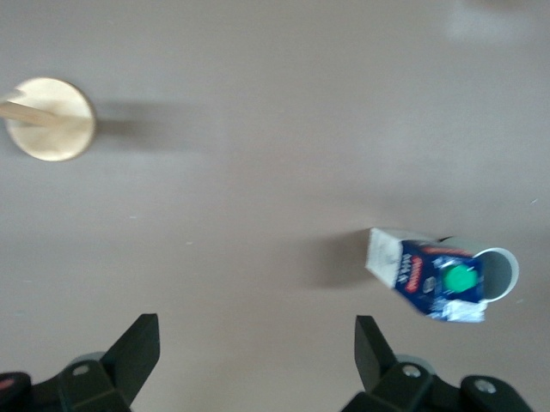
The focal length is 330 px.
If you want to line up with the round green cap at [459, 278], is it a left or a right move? The round green cap at [459, 278]? right.
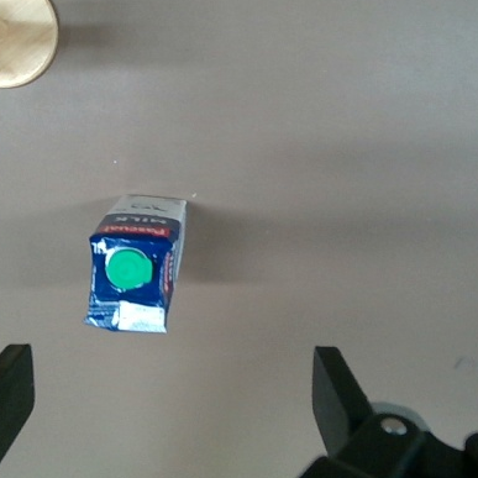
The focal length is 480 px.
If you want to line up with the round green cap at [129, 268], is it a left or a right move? The round green cap at [129, 268]? left.
